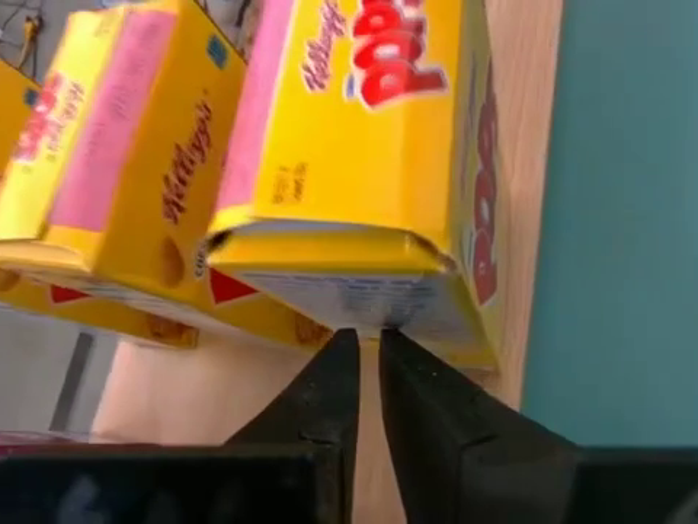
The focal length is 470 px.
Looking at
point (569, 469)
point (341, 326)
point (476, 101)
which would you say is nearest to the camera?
point (569, 469)

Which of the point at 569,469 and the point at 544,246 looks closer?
the point at 569,469

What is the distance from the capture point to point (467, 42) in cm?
8.1

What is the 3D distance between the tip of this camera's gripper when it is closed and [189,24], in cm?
8.8

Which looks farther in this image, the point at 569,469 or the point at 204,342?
the point at 204,342

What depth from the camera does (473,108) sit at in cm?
8.6

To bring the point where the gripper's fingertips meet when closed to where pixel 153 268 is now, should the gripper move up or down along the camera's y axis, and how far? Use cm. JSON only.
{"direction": "up", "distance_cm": 1.9}

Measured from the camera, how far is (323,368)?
82mm

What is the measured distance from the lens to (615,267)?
0.686 feet

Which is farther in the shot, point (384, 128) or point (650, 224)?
point (650, 224)

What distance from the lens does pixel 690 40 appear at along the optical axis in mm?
229

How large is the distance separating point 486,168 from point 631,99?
0.571 ft

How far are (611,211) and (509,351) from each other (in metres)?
0.09

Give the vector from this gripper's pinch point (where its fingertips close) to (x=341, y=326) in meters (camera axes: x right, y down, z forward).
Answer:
(-0.007, -0.005, 0.004)

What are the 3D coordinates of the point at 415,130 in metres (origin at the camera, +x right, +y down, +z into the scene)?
(0.009, -0.019, 0.069)

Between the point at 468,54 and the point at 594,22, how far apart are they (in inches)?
8.55

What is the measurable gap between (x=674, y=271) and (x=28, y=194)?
230 millimetres

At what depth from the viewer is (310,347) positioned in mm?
183

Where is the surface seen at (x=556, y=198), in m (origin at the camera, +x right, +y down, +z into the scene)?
(0.098, -0.030, 0.228)

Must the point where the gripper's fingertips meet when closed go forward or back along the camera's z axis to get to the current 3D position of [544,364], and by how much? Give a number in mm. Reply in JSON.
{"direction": "forward", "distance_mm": 96}

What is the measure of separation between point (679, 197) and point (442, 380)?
0.618ft

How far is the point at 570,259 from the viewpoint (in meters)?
0.22

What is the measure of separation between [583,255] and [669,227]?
1.38 inches

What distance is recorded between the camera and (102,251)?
0.09m

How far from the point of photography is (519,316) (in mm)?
174

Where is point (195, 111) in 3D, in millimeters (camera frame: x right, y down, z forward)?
(-38, -37, 114)

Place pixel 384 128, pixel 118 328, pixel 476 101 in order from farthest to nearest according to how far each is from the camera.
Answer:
pixel 118 328 → pixel 476 101 → pixel 384 128
